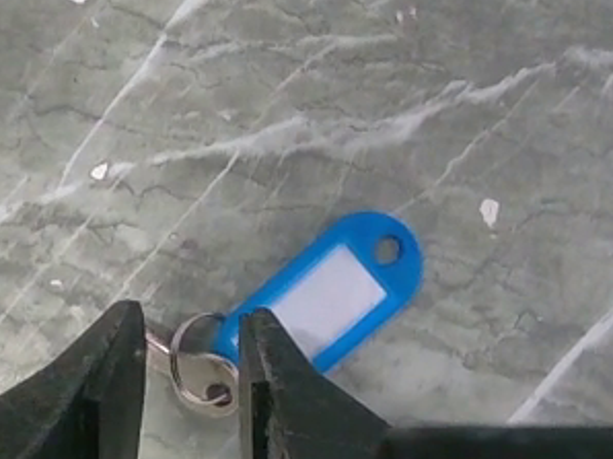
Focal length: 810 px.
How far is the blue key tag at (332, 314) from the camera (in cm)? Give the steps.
Actual size ≈ 2.2 cm
Edges: (289, 264), (359, 344)
Size in the image = √((359 - 289)² + (344 - 264)²) = 106 px
Depth = focal length · actual size / size in the image = 810 · 2.2 / 106 = 16.8 cm
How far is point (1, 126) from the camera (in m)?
0.16
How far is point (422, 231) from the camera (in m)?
0.16
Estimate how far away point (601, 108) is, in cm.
16.1
